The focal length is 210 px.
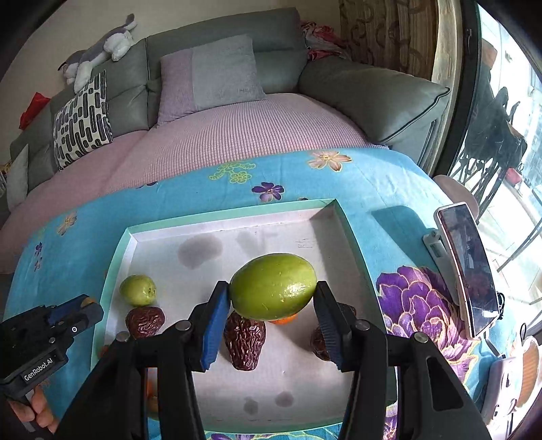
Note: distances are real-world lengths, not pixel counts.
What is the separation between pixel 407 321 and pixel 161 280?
0.28 metres

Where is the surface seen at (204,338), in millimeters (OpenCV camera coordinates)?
(-25, 41, 70)

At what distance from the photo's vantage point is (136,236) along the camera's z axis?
0.852 ft

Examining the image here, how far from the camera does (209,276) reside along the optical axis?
0.23 meters

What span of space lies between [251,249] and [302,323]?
4.14 inches

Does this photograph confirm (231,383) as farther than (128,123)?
No

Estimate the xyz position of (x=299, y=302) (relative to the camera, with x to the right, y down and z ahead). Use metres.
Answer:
(0.016, 0.037, 0.106)

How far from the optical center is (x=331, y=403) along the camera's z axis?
0.431ft

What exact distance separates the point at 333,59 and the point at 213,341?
3.386 ft

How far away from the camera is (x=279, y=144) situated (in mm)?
428

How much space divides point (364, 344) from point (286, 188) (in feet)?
0.89

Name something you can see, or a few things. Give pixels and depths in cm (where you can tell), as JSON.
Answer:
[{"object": "phone", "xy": [469, 270]}, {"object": "large green mango", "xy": [274, 287], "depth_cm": 10.3}, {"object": "grey sofa", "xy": [372, 91], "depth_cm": 40.7}]

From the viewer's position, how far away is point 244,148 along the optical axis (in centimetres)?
42.8

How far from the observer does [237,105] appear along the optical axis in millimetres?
596

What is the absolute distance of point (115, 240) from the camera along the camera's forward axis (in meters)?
0.28

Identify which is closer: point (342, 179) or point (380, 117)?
point (342, 179)

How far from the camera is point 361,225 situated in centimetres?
25.1

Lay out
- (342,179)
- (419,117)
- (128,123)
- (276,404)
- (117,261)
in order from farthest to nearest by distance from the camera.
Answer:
(128,123)
(419,117)
(342,179)
(117,261)
(276,404)
